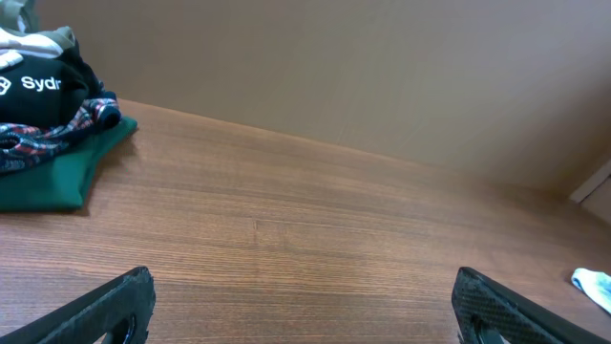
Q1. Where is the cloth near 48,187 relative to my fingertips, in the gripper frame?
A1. It's 10 in left, 3 in down and 7 in forward.

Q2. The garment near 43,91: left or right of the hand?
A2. Should be left.

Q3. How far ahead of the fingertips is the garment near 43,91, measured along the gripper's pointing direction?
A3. That'd be 9 in.

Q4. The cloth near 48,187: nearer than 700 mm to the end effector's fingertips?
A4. Yes

